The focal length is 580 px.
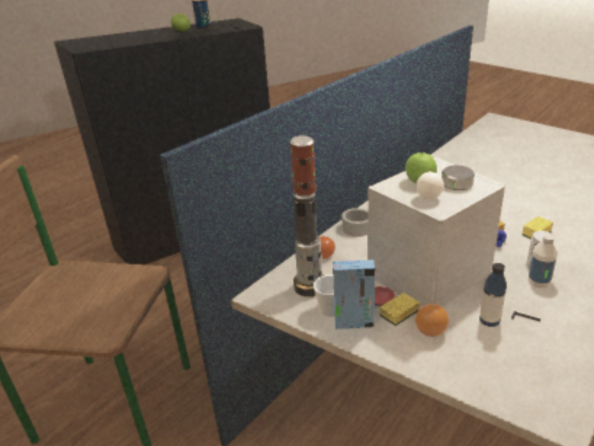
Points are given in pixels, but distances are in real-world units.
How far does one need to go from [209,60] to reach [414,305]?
172.8 cm

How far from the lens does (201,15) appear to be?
2.77 metres

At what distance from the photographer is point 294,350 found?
214.5 centimetres

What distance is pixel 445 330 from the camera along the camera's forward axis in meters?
1.35

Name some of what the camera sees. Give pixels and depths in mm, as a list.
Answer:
- box (353,294): 1370 mm
- can (308,262): 1496 mm

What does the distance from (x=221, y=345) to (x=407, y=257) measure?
2.209ft

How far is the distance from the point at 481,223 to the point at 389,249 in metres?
0.25

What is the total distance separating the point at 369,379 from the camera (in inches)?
85.65

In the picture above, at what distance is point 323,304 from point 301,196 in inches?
10.71

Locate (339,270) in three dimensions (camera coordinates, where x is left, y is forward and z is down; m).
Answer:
(-0.099, 1.337, 0.112)

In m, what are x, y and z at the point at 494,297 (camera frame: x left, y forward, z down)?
(-0.478, 1.342, 0.179)

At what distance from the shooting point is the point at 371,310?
1394mm

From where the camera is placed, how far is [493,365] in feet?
4.17

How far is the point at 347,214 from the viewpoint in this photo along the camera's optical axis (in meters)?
1.84

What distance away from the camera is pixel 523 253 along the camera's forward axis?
1664 millimetres
